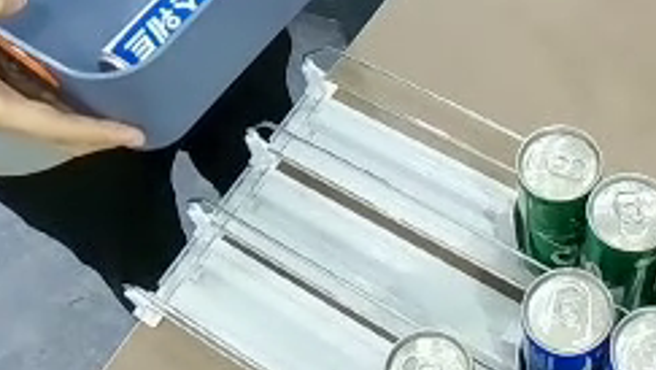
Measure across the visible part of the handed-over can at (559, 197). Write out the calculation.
Actual size ~ 4.0 cm
Edge pixels: (519, 197), (587, 197)
Apparent size = 587 - 519 = 68 px
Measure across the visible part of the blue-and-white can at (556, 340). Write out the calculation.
Actual size ~ 4.8 cm
Edge pixels: (522, 340), (608, 340)
Apparent size = 608 - 522 = 86 px
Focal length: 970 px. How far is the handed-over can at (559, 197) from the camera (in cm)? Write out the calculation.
Depth = focal length * actual size / apparent size = 970 * 4.0 / 68 = 57.1 cm
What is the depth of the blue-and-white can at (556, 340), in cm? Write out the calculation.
Depth = focal length * actual size / apparent size = 970 * 4.8 / 86 = 54.1 cm
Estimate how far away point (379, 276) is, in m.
0.706
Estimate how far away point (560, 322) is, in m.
0.526
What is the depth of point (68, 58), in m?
0.580
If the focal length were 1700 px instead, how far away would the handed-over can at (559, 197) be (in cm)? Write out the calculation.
Depth = focal length * actual size / apparent size = 1700 * 4.0 / 68 = 100.0 cm
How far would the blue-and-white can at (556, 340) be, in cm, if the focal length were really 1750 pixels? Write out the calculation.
Depth = focal length * actual size / apparent size = 1750 * 4.8 / 86 = 97.7 cm
